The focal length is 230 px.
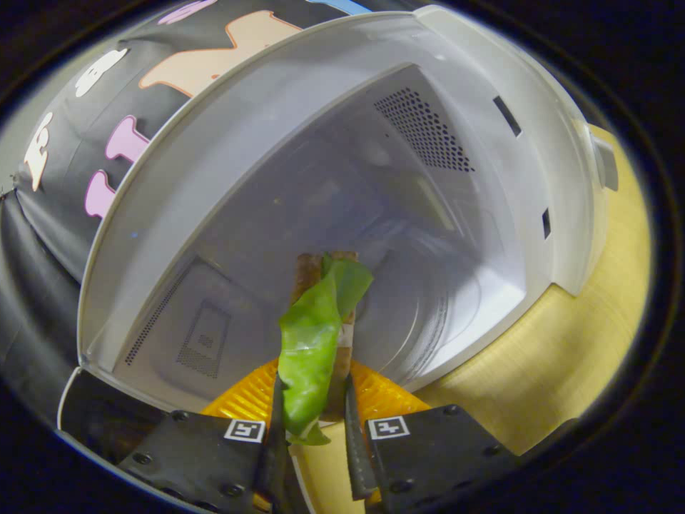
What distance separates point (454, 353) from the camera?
0.476 ft

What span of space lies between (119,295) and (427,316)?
20.9 centimetres

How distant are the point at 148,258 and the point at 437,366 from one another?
0.191 metres

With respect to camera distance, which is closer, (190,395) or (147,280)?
(147,280)

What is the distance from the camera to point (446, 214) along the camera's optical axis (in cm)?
16.8

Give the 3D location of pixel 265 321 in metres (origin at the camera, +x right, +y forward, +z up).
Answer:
(-0.107, 0.302, -0.105)

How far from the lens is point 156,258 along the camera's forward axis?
5.8 cm

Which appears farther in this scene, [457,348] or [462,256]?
[462,256]

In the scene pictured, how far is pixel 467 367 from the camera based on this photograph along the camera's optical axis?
0.164m

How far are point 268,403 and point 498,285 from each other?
0.181 metres

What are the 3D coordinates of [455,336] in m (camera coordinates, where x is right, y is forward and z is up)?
(0.090, 0.153, -0.068)

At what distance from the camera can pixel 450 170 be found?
0.113 meters

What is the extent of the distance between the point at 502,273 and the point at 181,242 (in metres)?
0.198

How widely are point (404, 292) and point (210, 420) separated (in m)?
0.198

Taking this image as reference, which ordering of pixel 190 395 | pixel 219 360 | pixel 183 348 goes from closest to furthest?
pixel 190 395 < pixel 183 348 < pixel 219 360

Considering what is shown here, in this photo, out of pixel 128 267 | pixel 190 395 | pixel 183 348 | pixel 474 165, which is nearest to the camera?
pixel 128 267

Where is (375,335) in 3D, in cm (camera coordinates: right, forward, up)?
(3.3, 20.3, -8.2)

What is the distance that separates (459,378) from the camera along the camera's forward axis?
16.0cm

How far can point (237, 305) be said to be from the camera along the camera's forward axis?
1.008 ft

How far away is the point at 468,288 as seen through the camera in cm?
17.3

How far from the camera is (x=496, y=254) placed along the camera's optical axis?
139mm

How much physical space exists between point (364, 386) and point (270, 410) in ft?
0.157

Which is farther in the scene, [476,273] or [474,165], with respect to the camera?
[476,273]
